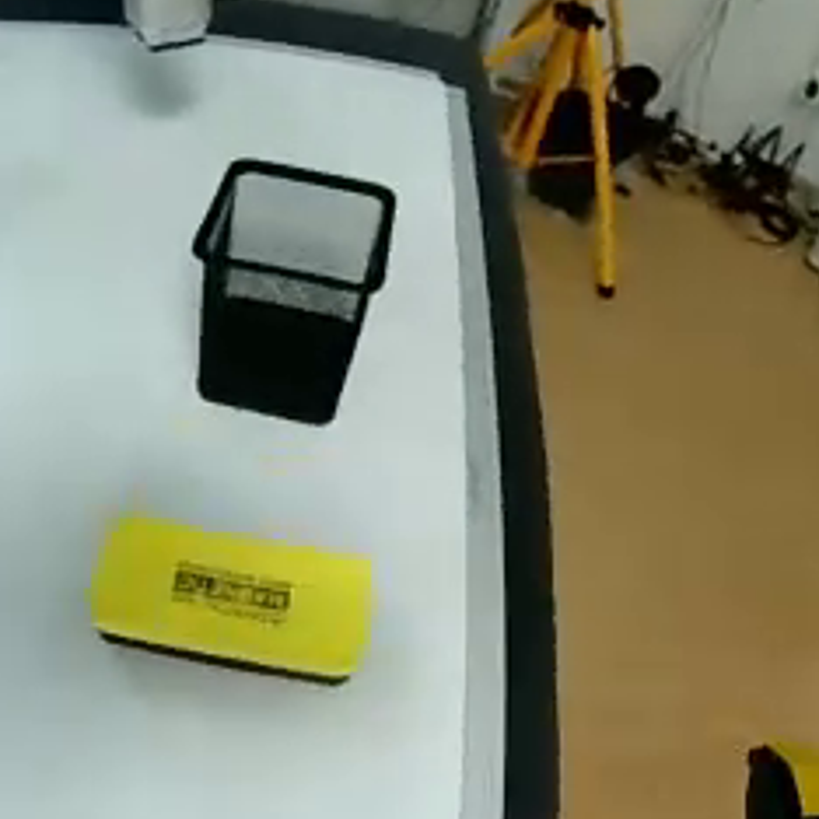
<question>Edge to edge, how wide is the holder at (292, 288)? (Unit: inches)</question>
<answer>2.7 inches</answer>
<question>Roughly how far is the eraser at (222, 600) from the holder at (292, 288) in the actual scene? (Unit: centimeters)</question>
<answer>12.7 centimeters</answer>
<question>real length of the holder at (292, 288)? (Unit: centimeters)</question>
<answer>11.9 centimeters</answer>
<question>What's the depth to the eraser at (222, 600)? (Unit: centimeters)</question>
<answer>27.9 centimeters</answer>
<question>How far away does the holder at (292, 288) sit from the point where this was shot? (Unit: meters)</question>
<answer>0.296 meters</answer>
